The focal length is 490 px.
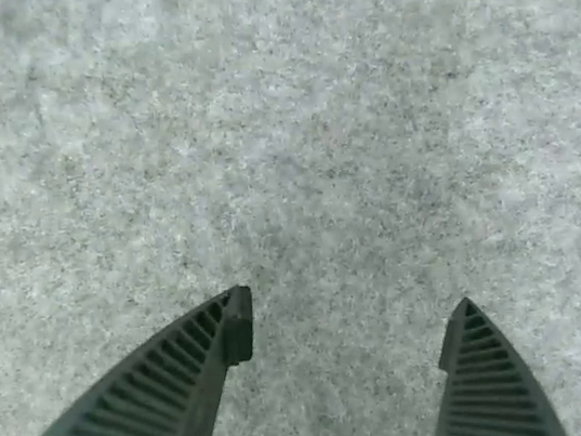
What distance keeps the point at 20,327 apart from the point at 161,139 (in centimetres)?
7.4

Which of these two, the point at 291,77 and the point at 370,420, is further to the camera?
the point at 291,77

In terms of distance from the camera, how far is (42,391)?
0.146 m

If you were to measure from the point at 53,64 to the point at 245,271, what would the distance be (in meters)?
0.096

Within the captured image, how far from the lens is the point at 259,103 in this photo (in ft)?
0.548

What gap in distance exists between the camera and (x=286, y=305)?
15.4cm

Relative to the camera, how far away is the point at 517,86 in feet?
0.565

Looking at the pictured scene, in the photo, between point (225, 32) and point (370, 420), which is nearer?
point (370, 420)

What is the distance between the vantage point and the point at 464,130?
168 millimetres

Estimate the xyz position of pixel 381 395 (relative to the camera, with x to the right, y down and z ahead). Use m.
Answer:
(0.027, 0.053, 0.145)

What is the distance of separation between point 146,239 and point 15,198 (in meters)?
0.045

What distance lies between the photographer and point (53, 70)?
16.6 centimetres

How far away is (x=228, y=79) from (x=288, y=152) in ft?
0.108

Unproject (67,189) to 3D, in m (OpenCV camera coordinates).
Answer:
(-0.073, -0.009, 0.159)

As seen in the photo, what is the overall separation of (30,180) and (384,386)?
0.130 metres

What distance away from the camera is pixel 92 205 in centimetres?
15.8

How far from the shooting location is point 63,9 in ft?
0.556

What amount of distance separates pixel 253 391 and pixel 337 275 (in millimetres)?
44

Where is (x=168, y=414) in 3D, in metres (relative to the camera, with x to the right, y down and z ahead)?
(-0.021, 0.034, 0.085)

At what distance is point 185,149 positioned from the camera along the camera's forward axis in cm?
16.3
